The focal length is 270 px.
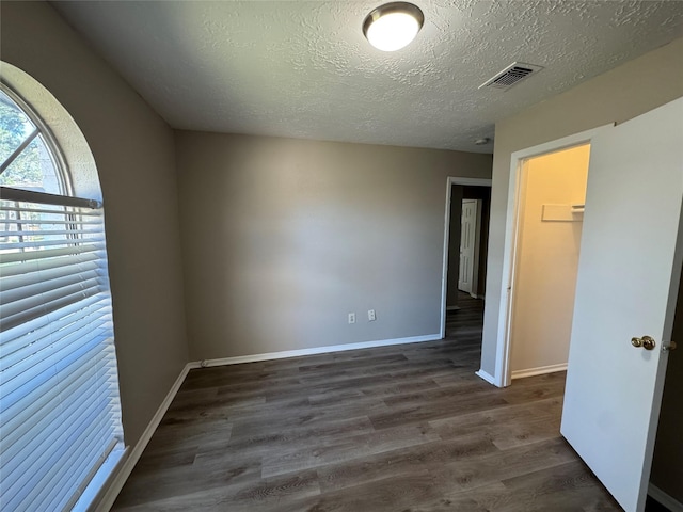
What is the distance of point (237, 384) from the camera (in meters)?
2.52

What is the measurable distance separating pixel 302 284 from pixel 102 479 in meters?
1.99

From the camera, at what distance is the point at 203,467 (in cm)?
164

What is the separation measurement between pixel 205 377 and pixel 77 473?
1.36 m

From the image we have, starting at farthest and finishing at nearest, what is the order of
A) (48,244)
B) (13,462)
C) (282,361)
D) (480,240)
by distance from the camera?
(480,240) → (282,361) → (48,244) → (13,462)

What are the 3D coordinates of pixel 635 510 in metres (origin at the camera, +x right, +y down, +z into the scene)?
(1.42, 1.23, 1.30)

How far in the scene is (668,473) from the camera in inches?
56.4

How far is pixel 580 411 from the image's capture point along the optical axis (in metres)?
1.68

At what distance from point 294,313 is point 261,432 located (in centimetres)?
126

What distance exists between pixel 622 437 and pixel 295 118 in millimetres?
2915

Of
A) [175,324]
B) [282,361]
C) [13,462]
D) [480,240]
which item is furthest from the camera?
[480,240]

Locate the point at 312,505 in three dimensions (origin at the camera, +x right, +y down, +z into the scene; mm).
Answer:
(-154, 1311, 1416)

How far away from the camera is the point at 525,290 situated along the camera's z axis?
2490 millimetres

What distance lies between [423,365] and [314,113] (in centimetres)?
264

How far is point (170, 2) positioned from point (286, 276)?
225cm

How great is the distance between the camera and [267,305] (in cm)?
294

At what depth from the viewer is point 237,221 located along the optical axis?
9.07 feet

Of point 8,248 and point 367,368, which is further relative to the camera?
point 367,368

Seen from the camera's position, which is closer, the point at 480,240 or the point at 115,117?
the point at 115,117

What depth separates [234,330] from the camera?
2.88 metres

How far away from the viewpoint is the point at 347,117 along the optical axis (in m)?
2.27

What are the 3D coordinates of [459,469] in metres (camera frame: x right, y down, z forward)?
(0.71, 1.29, 1.62)

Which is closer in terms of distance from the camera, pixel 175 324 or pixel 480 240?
pixel 175 324
